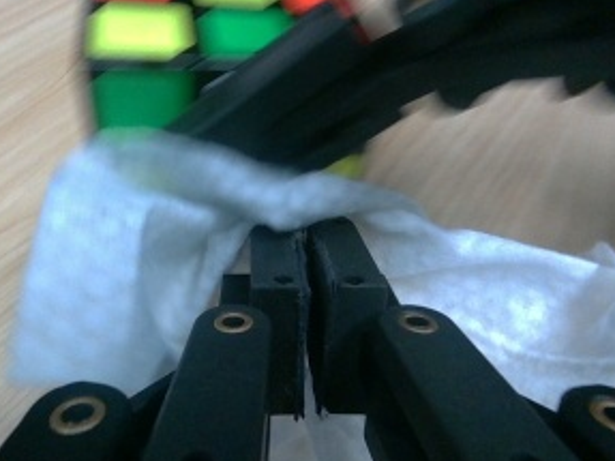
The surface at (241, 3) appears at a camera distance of 86 mm.
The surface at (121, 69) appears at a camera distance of 70 mm.
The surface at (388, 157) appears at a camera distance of 226 mm.
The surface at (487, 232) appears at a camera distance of 205 mm.
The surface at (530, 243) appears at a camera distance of 204 mm.
